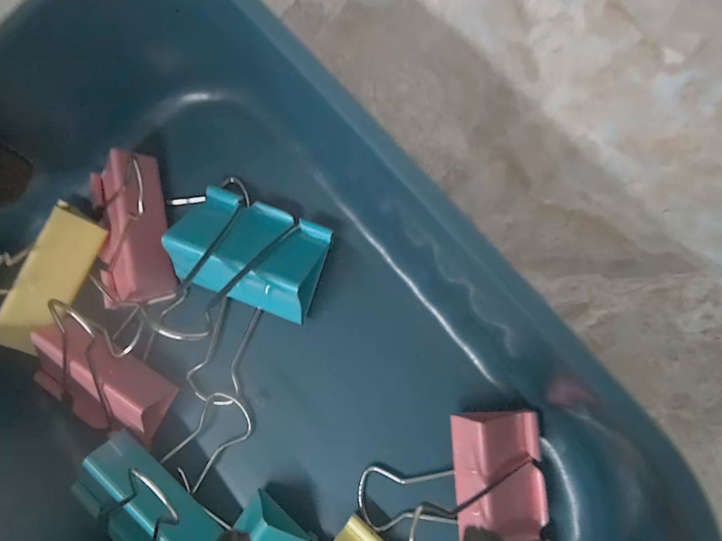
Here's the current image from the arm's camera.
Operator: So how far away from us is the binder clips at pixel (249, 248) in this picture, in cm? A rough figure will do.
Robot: 19 centimeters
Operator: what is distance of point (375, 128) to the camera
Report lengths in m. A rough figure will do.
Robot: 0.14 meters
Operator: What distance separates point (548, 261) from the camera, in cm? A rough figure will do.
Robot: 20 centimeters
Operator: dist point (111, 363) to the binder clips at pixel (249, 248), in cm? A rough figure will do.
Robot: 7 centimeters
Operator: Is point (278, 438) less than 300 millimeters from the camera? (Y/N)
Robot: Y
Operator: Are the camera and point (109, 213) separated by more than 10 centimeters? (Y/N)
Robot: Y
